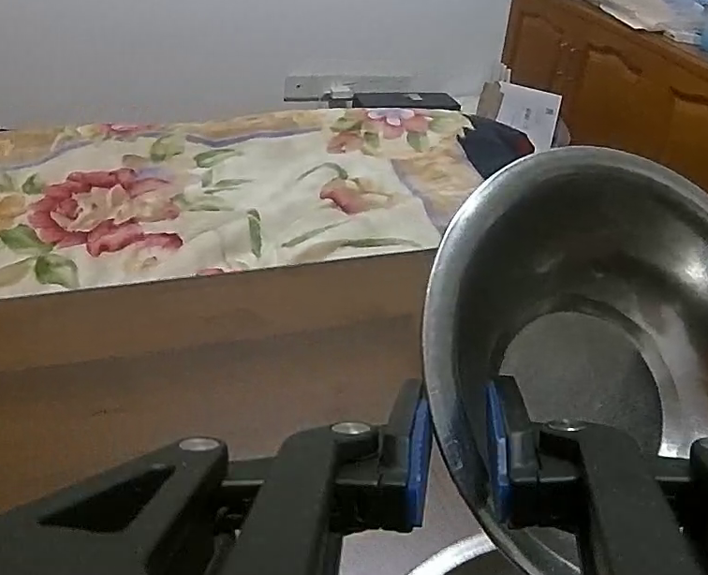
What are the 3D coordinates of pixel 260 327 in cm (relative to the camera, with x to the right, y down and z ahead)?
(-6.4, 2.7, 47.5)

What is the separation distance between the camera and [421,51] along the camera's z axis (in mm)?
2214

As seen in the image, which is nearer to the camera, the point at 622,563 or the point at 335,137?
the point at 622,563

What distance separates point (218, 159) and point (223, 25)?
0.894 m

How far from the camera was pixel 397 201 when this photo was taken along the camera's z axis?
3.963 ft

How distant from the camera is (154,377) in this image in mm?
423

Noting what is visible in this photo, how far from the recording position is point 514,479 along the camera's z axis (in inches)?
4.04

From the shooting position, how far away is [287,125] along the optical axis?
1.405 metres

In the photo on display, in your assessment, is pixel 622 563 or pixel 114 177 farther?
pixel 114 177

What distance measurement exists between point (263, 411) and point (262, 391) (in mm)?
18

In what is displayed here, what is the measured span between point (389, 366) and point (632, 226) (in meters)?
0.270

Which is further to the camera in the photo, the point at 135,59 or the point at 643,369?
the point at 135,59

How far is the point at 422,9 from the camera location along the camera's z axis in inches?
83.74

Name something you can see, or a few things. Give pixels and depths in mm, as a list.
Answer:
- steel plate (611, 278): 206 mm
- worktop (39, 381): 405 mm

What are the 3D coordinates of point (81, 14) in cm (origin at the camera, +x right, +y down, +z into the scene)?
(-82.4, -76.9, 182.5)

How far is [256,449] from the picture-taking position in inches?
15.16

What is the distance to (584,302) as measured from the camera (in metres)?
0.207

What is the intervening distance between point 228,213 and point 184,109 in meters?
1.106
